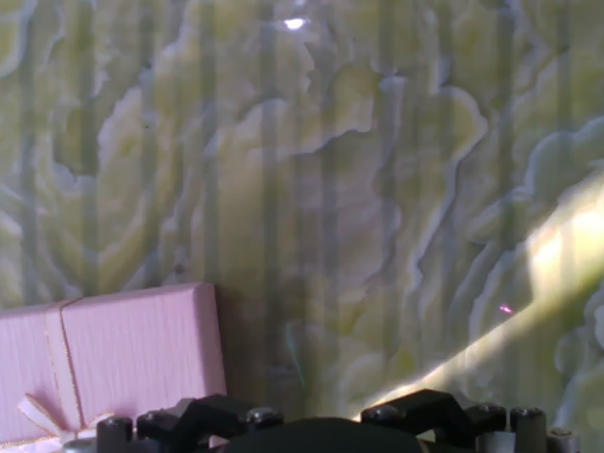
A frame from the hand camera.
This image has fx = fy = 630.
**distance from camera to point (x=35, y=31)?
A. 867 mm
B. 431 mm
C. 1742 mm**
B. 431 mm

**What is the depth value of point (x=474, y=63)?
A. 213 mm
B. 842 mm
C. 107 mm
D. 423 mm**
D. 423 mm

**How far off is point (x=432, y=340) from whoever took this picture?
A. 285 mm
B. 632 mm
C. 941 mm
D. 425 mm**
D. 425 mm

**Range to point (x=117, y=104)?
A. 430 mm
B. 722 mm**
A. 430 mm

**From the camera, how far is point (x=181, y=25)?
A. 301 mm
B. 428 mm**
B. 428 mm

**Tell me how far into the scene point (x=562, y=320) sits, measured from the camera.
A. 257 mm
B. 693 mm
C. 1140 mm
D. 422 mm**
D. 422 mm

